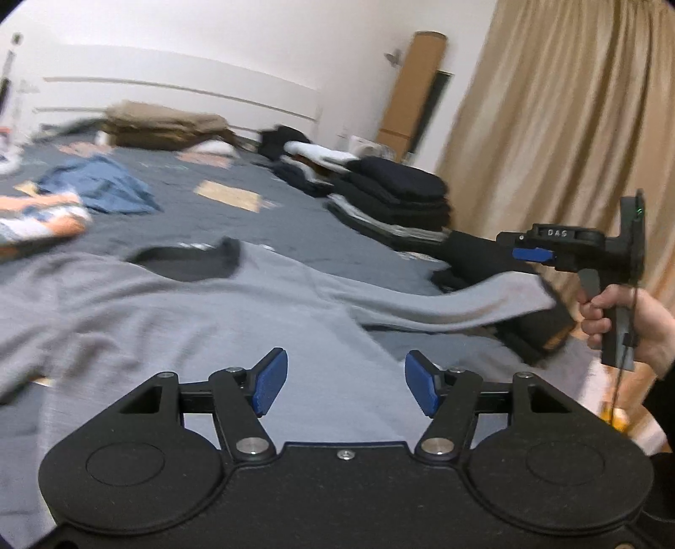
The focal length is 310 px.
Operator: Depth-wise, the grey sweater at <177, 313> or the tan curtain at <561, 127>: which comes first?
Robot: It's the grey sweater.
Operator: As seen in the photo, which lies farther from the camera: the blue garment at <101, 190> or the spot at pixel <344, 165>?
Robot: My answer is the spot at pixel <344, 165>.
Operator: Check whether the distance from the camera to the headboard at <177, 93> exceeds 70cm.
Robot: yes
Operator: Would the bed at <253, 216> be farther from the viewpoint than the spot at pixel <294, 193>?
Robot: no
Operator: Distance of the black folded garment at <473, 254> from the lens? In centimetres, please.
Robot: Maybe 66cm.
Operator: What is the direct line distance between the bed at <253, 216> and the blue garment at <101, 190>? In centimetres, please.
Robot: roughly 40cm
